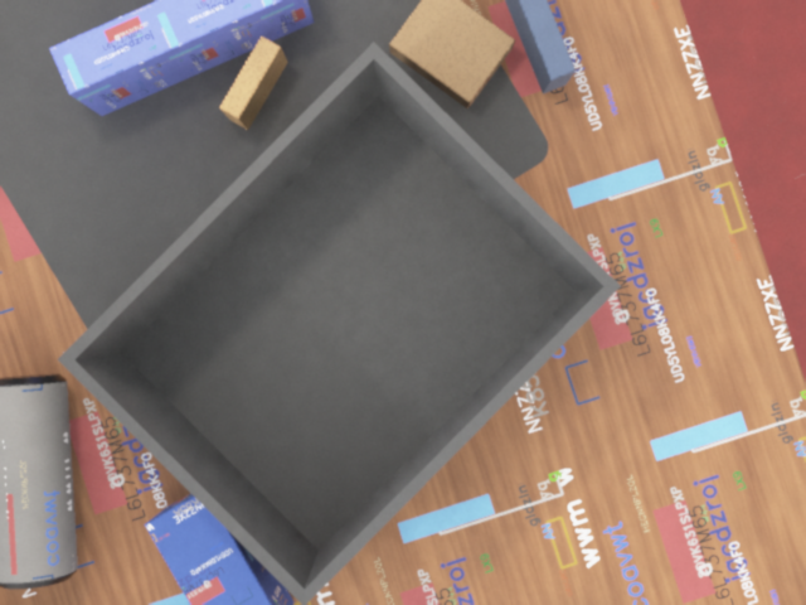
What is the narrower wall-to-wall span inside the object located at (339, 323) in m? 0.19
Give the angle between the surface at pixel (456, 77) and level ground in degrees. 0
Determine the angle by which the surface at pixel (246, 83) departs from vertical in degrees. 90
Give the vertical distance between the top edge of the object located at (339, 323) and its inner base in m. 0.10
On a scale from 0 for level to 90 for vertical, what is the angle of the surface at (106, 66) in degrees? 0
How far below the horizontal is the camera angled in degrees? 89
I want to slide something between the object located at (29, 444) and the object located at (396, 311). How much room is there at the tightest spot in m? 0.03
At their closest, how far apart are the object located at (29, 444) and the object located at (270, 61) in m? 0.20
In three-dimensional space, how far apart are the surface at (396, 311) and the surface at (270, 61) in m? 0.18
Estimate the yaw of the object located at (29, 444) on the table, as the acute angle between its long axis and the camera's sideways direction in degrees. 86
